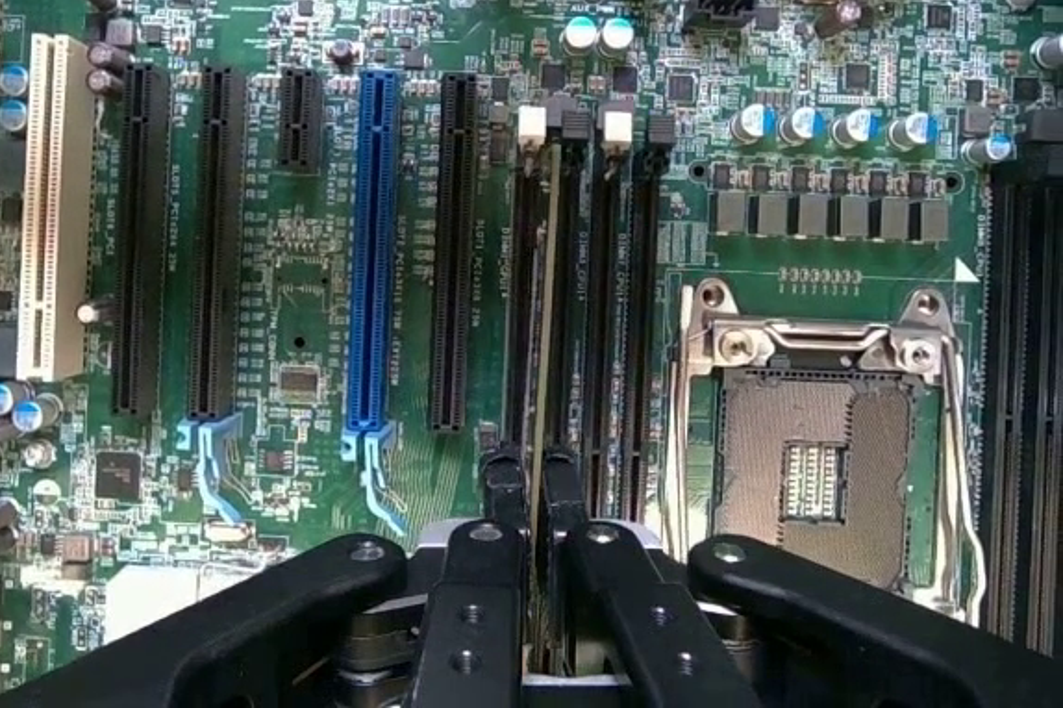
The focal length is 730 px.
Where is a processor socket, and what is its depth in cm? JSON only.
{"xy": [815, 467], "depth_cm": 18.7}
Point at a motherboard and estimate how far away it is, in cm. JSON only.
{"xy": [276, 319], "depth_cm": 19.3}
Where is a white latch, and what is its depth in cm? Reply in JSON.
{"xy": [530, 125], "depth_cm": 17.3}
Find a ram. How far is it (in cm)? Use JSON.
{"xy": [537, 301], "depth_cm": 18.9}
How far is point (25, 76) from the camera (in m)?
0.19
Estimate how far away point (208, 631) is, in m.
0.08
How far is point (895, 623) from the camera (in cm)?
8.6
